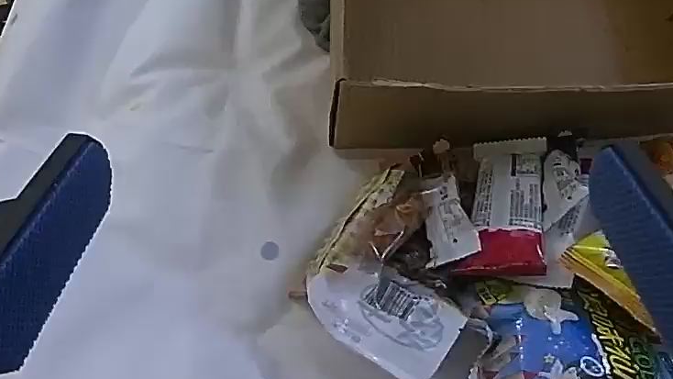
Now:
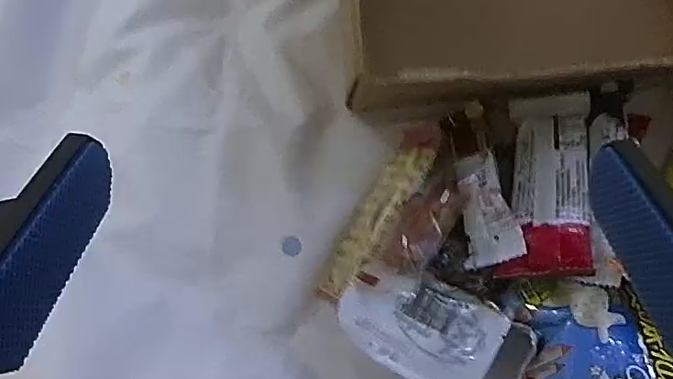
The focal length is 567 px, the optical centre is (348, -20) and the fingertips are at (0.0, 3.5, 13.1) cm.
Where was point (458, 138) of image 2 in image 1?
[426, 167]
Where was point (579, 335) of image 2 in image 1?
[532, 327]
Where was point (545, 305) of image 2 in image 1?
[500, 303]
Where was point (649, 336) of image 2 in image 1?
[602, 333]
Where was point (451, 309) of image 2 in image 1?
[411, 300]
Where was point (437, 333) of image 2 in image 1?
[397, 319]
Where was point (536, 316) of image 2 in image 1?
[492, 313]
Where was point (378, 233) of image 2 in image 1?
[348, 235]
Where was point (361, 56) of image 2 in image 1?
[342, 73]
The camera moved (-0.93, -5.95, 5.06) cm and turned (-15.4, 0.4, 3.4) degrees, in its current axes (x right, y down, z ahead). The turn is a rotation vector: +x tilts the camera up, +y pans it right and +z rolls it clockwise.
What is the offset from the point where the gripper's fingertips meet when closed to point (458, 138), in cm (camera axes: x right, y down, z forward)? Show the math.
Same point in image 1: (426, 167)
Lens distortion: small
Corrected for the turn = (426, 167) rotated by (15.4, -0.4, -3.4) degrees = (424, 4)
Shift in y = 4 - 138 = -134 px
Pixels from centre = 4 - (-20) = 24 px
Depth = (focal length × move down - pixels from centre × move ahead) / shift = (567 × (-5.95) - 24 × 5.06) / (-134) = (-3373.65 - 121.44) / (-134) = -3495.09 / (-134) = 26.1 cm
Right of the camera ≈ 5.3 cm
Down from the camera ≈ 7.5 cm
Offset = (right, down, depth) - fingertips = (5.3, 7.5, 26.1) - (0.0, 3.5, 13.1) = (5.3, 4.0, 13.0) cm
Is that point where the fingertips would close? no
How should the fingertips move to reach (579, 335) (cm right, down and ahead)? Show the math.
Same point in image 1: (532, 327)
Lens distortion: too large to triangulate
Estimated depth ≈ 18.4 cm
Right of the camera ≈ 9.4 cm
Down from the camera ≈ 14.5 cm
Offset = (right, down, depth) - fingertips = (9.4, 14.5, 18.4) - (0.0, 3.5, 13.1) = (9.4, 11.0, 5.3) cm
Is that point where the fingertips would close? no
